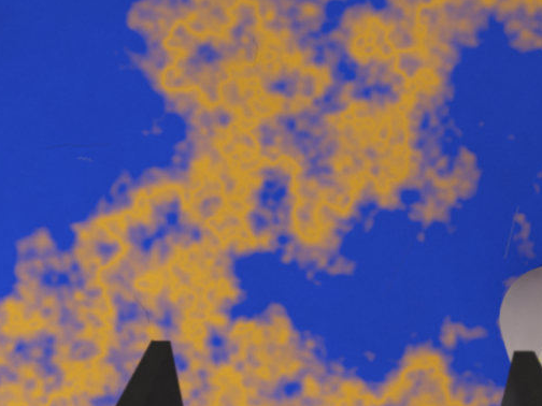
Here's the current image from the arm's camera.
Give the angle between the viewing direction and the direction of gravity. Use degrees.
7
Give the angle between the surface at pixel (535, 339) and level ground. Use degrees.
82
